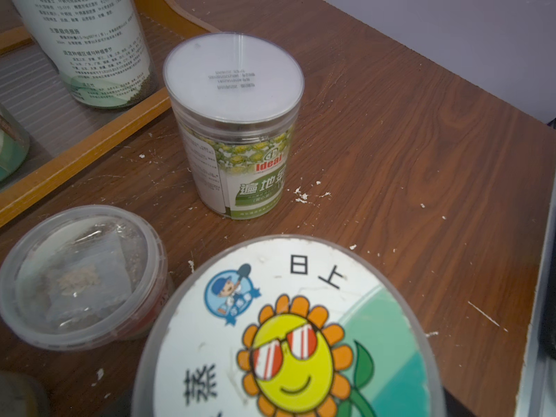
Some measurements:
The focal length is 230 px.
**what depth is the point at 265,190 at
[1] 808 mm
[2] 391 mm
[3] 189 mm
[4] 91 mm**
[3]

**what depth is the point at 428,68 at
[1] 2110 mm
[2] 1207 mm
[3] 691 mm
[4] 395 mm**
[4]

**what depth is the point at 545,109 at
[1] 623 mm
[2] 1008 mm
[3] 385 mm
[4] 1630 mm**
[3]

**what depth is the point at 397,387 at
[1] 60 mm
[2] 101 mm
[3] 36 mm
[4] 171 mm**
[1]

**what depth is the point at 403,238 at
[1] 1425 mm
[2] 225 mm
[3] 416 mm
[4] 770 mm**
[2]

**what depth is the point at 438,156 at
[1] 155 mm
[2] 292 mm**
[2]

